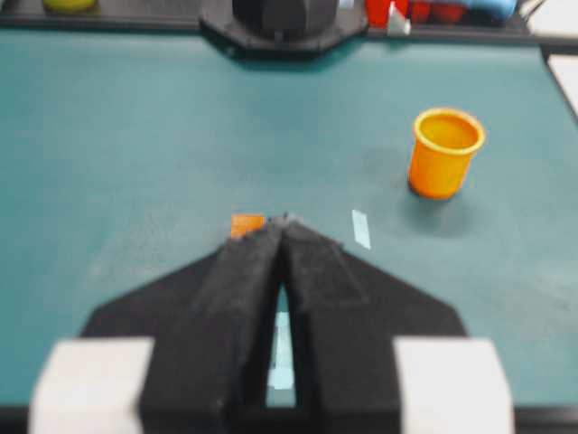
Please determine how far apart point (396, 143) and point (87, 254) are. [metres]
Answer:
It comes to 0.311 m.
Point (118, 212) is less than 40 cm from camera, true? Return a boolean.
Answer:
False
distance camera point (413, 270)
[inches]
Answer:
18.4 in, roughly.
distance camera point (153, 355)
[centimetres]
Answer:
Maybe 8.3 cm.
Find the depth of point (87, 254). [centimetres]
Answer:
Its depth is about 47.1 cm.
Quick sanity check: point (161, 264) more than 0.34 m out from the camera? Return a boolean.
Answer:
True
